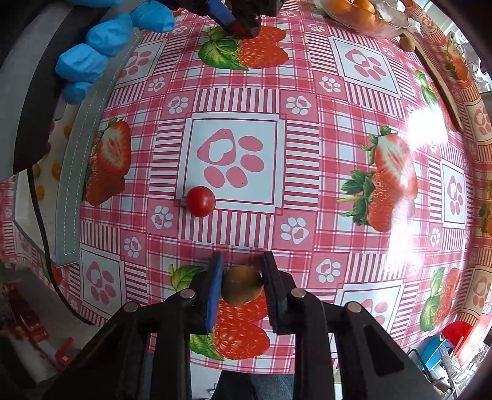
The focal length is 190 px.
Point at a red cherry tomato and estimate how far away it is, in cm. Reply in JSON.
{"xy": [200, 199], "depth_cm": 11.6}
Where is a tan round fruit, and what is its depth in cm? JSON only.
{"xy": [241, 282], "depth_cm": 11.0}
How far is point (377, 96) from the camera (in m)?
0.117
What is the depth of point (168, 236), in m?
0.136
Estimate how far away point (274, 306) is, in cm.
7.2
